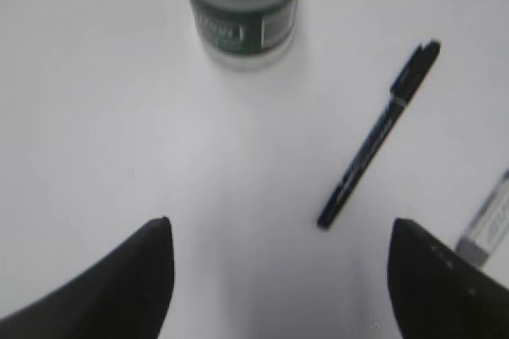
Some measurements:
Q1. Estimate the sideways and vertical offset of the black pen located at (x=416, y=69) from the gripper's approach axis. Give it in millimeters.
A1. 84 mm to the right / 20 mm up

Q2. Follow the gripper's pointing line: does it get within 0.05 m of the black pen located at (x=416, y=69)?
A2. nope

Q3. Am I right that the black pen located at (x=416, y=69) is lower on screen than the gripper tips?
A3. nope

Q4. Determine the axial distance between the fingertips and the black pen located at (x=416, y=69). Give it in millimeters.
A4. about 148 mm

